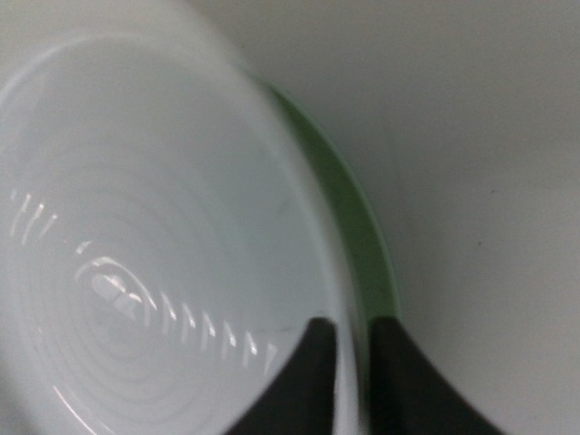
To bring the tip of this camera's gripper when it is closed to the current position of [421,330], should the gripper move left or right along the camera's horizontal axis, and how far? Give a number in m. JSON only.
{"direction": "right", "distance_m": 0.026}

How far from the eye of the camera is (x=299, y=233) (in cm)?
16.0

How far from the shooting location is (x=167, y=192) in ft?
0.575

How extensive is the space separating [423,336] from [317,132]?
0.069m

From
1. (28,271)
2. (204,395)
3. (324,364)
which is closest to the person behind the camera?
(324,364)

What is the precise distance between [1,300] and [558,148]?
189mm

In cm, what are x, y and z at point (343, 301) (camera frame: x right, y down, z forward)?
(1.6, 2.4, 15.8)

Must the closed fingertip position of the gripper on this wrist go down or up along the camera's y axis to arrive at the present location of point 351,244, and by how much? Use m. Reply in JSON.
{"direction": "up", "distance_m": 0.024}

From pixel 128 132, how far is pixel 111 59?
0.024 metres

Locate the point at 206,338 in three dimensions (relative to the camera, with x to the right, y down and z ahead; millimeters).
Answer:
(-26, 38, 172)

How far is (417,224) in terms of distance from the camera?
161mm

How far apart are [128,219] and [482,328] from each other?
0.378 feet

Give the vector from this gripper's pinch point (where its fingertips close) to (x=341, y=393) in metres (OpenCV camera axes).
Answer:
(0.001, 0.015, 0.028)

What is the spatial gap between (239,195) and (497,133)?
77mm

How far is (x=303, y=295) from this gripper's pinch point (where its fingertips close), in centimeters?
4.3

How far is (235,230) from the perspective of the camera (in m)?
0.167

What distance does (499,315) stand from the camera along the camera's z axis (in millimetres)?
152

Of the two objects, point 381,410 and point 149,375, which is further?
point 149,375

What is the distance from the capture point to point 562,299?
5.78 inches

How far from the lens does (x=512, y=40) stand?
0.151 meters

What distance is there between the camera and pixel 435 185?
0.159m

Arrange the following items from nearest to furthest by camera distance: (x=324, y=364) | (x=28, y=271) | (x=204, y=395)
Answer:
(x=324, y=364)
(x=204, y=395)
(x=28, y=271)

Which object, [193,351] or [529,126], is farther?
[193,351]

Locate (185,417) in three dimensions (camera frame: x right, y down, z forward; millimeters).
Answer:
(-33, 63, 174)

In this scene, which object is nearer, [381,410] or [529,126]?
[381,410]

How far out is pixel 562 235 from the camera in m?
0.147

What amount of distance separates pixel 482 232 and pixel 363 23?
72 mm
